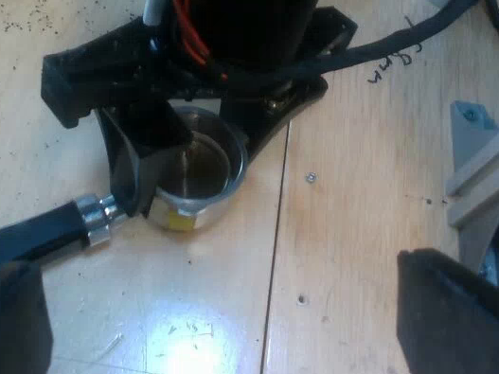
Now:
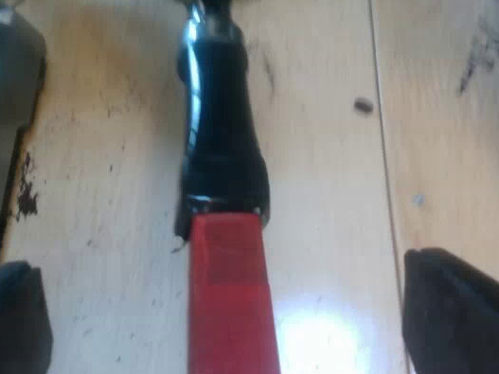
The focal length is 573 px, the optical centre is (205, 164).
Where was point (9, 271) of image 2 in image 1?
on the gripper
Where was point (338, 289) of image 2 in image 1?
[212, 253]
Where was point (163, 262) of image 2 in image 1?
[31, 195]
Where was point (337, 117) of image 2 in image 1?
hidden
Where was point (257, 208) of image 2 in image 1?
moved
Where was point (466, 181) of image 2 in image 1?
[361, 168]
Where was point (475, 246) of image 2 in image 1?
[357, 233]
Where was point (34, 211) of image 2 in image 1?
out of view
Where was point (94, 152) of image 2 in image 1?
out of view
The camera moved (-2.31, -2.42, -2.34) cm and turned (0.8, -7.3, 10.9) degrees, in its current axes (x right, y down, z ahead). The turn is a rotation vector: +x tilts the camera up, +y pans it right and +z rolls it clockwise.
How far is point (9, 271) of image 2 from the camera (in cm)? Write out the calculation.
Same point in image 1: it moves with the camera, so can't triangulate
Estimated depth ≈ 10.8 cm
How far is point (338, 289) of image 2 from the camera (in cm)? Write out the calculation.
Same point in image 1: (212, 253)
Lens distortion: small
With the camera's turn undone = (212, 253) rotated by (-0.8, 7.3, -10.9) degrees = (303, 252)
Shift in y = 252 - 289 = -37 px
Pixels from centre = 252 - 164 = 88 px
Depth = (focal length × move down - pixels from centre × move ahead) / shift = (573 × (-2.42) - 88 × (-2.34)) / (-37) = (-1386.66 - (-205.92)) / (-37) = -1180.74 / (-37) = 31.9 cm
